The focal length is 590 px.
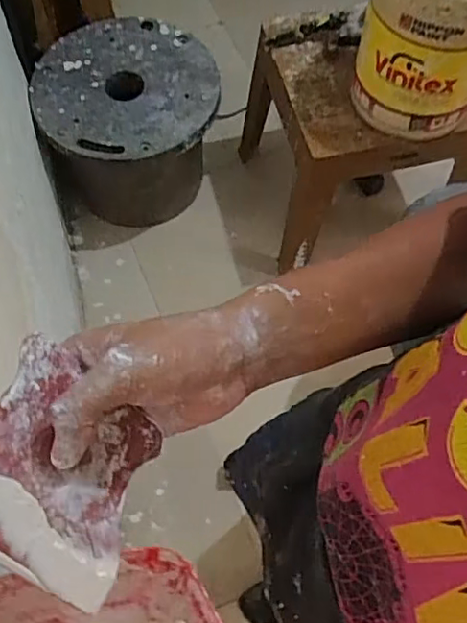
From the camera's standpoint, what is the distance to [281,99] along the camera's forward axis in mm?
1500

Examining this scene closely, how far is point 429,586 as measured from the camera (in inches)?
11.53

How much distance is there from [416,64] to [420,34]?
0.07 metres

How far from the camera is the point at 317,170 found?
4.594ft

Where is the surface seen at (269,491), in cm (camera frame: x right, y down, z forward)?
(3.2, 16.2, 51.3)

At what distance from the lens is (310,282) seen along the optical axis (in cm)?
35.3

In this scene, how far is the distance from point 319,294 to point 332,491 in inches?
4.72

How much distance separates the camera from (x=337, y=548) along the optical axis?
35.6cm

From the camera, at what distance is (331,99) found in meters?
1.47

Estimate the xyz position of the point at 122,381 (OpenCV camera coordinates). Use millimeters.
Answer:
(-54, 34, 277)

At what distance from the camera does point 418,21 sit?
3.809ft

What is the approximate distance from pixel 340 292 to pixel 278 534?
0.25 m

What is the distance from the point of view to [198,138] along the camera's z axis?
152.3cm

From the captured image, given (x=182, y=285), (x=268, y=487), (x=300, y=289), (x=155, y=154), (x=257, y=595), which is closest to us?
(x=300, y=289)

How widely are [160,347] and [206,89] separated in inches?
54.12

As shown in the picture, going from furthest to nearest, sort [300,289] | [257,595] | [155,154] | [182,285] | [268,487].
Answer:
[182,285] > [155,154] > [257,595] > [268,487] > [300,289]

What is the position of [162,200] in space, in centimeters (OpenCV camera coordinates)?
(-20.2, -30.4, 168.2)

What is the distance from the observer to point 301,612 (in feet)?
1.52

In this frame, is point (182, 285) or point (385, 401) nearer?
point (385, 401)

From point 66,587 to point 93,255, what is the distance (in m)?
1.53

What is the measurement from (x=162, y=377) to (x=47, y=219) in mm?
1450

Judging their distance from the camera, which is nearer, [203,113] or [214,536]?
[214,536]

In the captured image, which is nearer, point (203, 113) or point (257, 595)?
point (257, 595)
